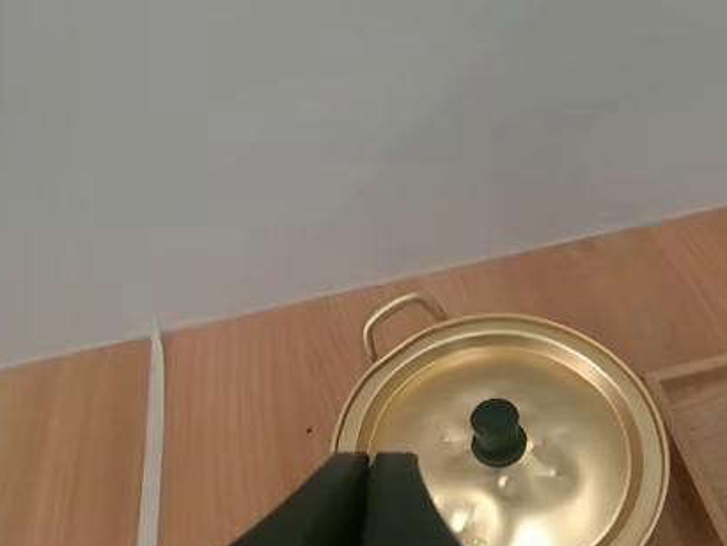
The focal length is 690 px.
Prompt: the camera and the gold pot located at (x=500, y=481) more than 14 cm apart?
Response: yes

Prompt: Tell me if pixel (x=600, y=87) is beyond 80 cm from the camera.
Response: no

Prompt: Okay, the black knob located at (x=497, y=431) versus pixel (x=419, y=128): which one's closer to the camera?
Response: the black knob located at (x=497, y=431)

Prompt: Tell me the distance between pixel (x=703, y=399) and the black knob located at (x=497, y=431).
Response: about 17.0 cm

Prompt: depth from camera for pixel (x=515, y=70)
Response: about 41.9 cm

Prompt: Any idea how far pixel (x=272, y=493) is from the gold pot located at (x=500, y=481)?
Response: about 16.5 cm

